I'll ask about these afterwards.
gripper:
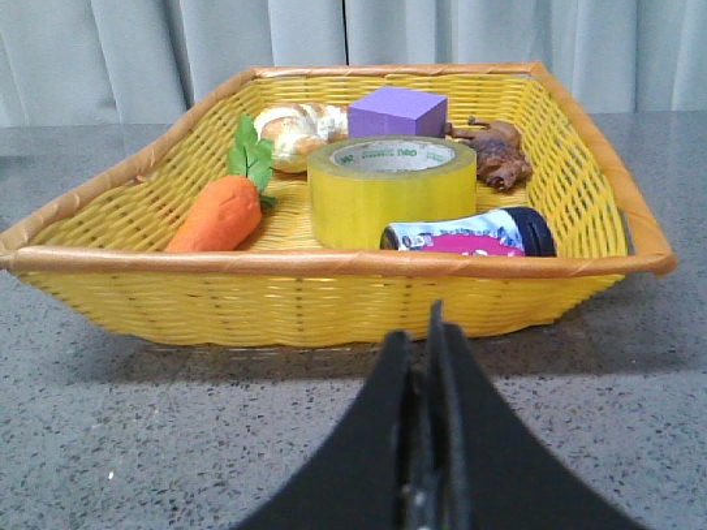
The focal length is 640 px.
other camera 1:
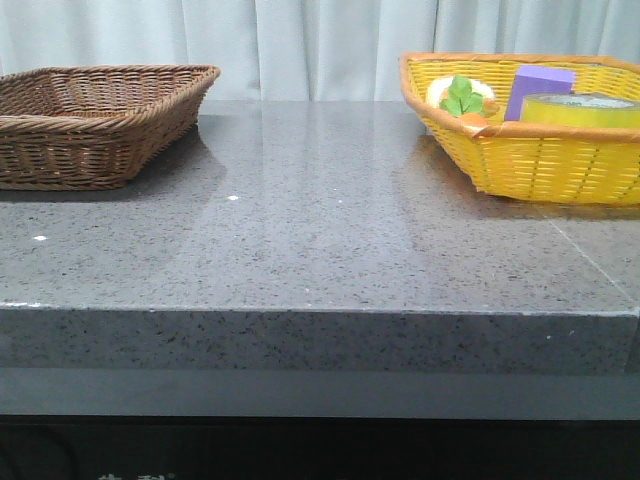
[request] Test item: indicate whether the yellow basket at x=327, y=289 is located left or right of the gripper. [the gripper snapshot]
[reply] left
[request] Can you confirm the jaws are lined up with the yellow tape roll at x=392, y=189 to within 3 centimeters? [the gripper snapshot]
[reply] Nope.
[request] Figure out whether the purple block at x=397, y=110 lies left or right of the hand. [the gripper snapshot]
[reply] left
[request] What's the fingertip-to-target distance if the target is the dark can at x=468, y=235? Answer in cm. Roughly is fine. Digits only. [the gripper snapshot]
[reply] 19
